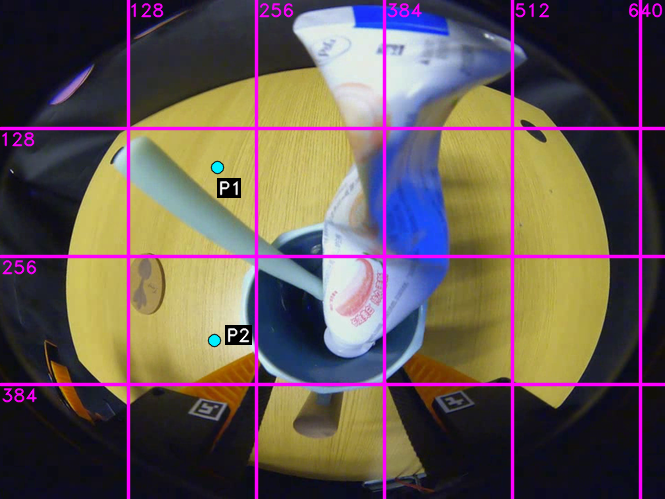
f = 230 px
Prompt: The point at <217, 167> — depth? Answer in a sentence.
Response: It's 22.2cm away.

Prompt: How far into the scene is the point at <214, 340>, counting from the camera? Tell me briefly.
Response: 17.7cm from the camera.

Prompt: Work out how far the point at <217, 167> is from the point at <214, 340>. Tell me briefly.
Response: Just about 21.6cm.

